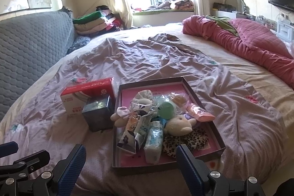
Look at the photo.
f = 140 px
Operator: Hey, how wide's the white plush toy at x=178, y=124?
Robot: 5.0 cm
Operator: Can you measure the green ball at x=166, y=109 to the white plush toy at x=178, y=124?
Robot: 4.6 cm
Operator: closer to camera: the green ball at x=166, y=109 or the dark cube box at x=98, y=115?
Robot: the green ball
